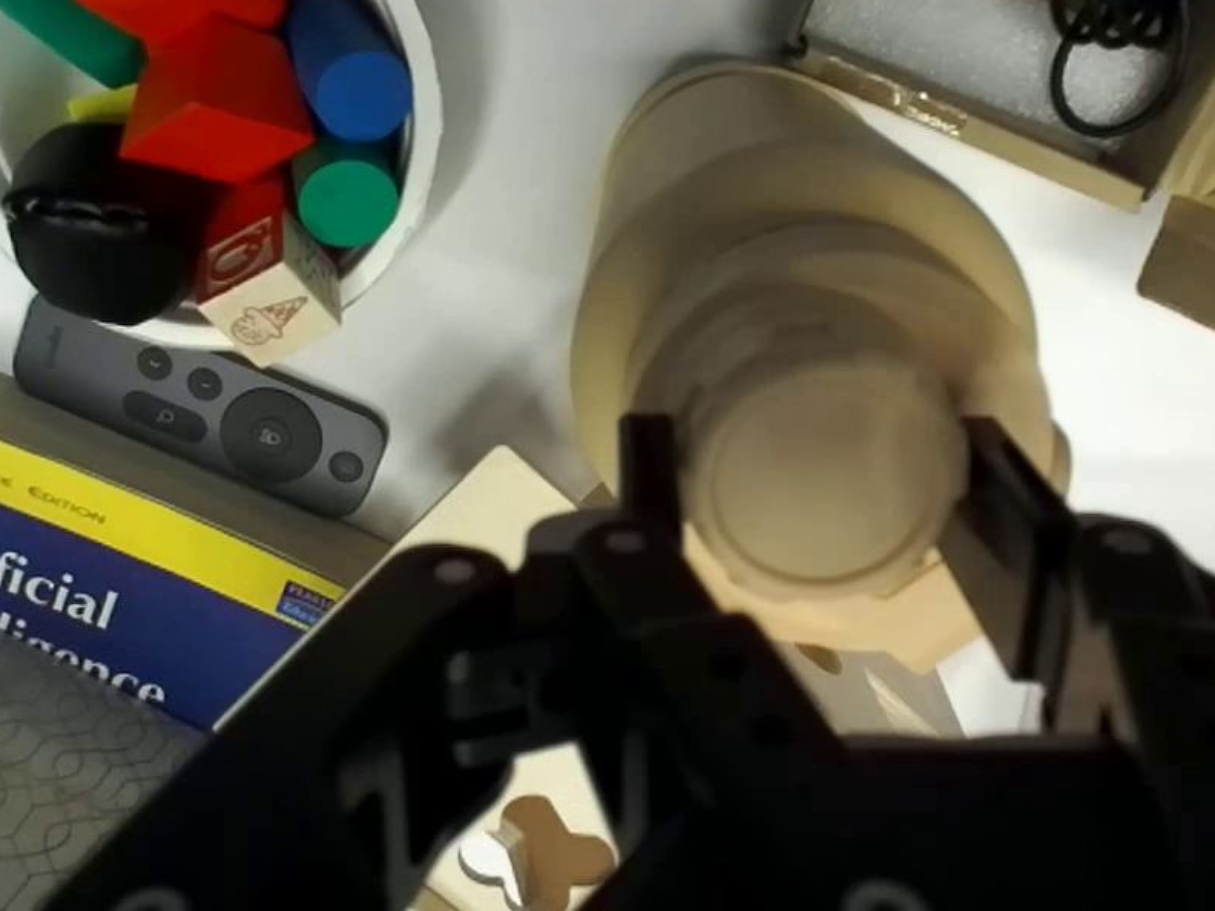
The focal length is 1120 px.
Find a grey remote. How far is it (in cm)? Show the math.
Position in the image: (194, 402)
Edge pixels: (22, 335), (375, 473)
Size in pixels = sqrt((375 - 22)**2 + (473 - 335)**2) = 379 px
True size ~ 14.1 cm
Depth = focal length * true size / size in pixels = 1120 * 14.1 / 379 = 41.7 cm
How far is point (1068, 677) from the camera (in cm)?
11.8
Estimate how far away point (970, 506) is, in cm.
15.4
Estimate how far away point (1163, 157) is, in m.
0.356
